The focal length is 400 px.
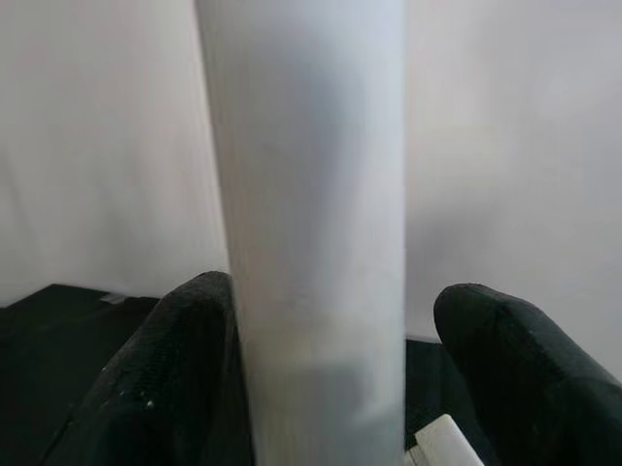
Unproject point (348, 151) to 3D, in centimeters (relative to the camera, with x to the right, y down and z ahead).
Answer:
(0.6, -1.3, 6.6)

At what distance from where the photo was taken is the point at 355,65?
0.207ft

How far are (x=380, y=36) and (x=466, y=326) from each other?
0.060 m

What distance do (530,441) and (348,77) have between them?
67mm

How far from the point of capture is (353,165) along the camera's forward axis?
0.067 meters

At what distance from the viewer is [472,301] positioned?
85 millimetres

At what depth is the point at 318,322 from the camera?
0.239 ft

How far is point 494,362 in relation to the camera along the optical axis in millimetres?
75

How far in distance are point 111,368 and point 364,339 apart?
0.145ft

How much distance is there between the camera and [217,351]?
8.1 centimetres

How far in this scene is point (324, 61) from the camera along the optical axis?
62mm

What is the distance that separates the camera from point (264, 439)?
0.270ft

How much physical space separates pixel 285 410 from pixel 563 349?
5.1cm

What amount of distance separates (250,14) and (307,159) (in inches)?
0.93

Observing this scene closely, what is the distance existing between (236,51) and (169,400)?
2.23 inches

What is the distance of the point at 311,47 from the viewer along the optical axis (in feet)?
0.201

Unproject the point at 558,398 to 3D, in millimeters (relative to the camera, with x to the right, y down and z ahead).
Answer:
(38, 26, 61)

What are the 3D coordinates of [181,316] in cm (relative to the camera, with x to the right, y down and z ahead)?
(-2.5, 1.6, 7.3)
